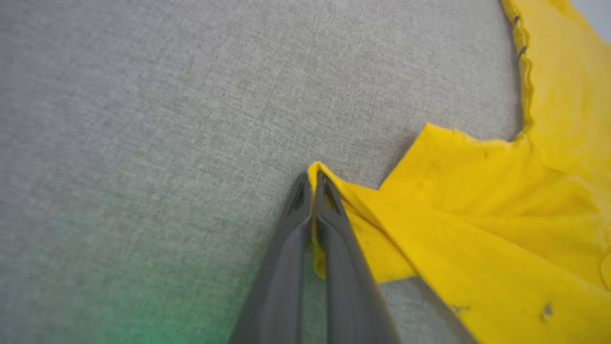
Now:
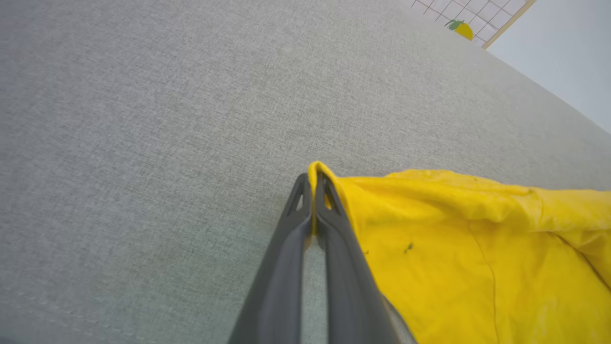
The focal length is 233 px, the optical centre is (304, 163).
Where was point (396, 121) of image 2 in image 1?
[502, 116]
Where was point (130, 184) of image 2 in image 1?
[107, 248]
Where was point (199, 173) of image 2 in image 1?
[220, 222]
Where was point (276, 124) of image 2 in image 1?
[337, 129]
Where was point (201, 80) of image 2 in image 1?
[214, 55]
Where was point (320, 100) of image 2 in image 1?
[398, 85]
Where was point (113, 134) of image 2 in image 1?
[74, 158]
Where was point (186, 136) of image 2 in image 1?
[195, 157]
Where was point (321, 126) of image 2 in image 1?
[402, 129]
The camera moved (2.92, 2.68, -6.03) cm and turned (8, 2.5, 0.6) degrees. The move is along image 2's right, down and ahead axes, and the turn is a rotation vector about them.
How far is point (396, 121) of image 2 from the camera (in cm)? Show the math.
Same point in image 1: (502, 116)
Lens distortion: too large to triangulate
Estimated depth ≈ 19.7 cm
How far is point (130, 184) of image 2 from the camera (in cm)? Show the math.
Same point in image 1: (107, 248)
Lens distortion: too large to triangulate
Estimated depth ≈ 12.6 cm
